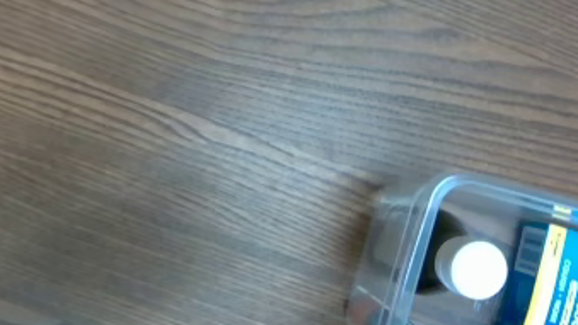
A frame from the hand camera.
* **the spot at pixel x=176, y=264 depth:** 37.3cm
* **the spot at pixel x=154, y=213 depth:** 36.9cm
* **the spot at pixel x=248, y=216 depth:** 38.3cm
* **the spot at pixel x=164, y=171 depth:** 37.0cm
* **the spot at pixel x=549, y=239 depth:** 39.3cm
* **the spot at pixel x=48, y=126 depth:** 35.3cm
